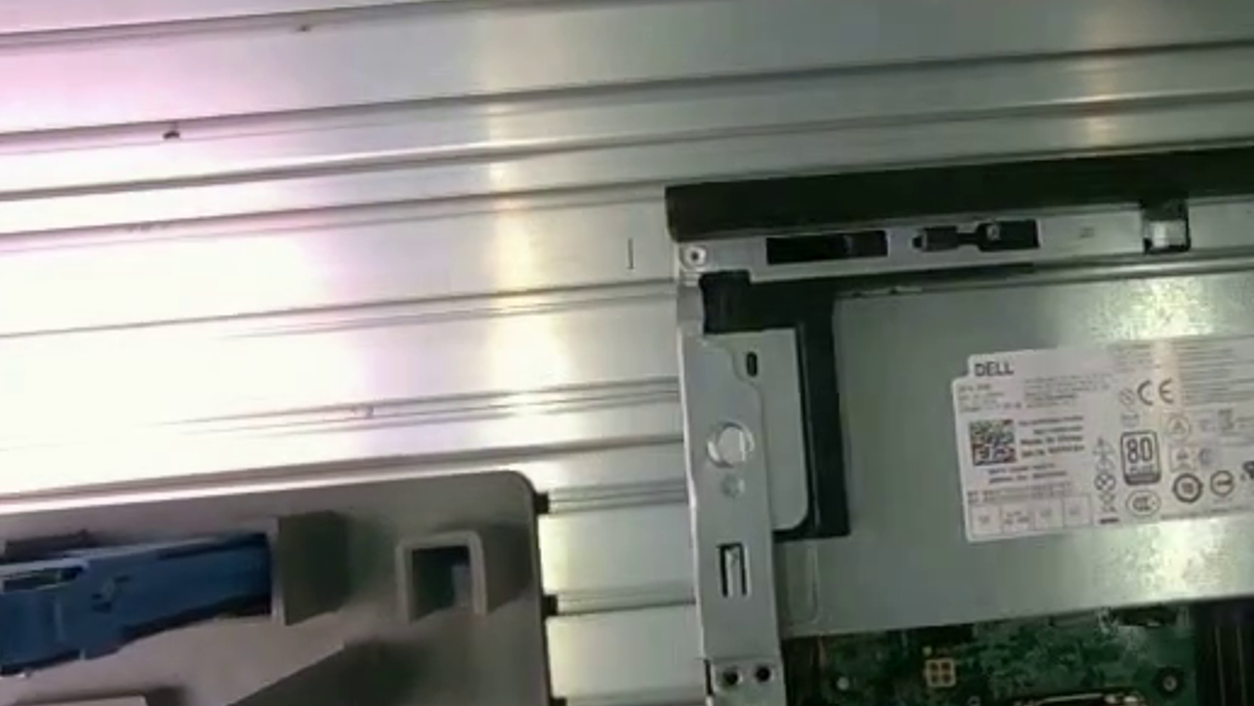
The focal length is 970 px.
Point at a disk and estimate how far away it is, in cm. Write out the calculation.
Pixel: (132, 598)
Edges: (116, 548), (133, 638)
Span in the image = √((133 - 116)² + (638 - 548)²) = 92 px
Real span ≈ 2.5 cm
Distance from the camera = focal length × real span / span in the image = 970 × 2.5 / 92 = 26.4 cm
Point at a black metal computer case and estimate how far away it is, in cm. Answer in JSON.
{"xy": [1078, 207], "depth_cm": 21.3}
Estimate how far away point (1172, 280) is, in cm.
22.3
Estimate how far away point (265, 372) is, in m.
0.38
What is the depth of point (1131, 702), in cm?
35.7
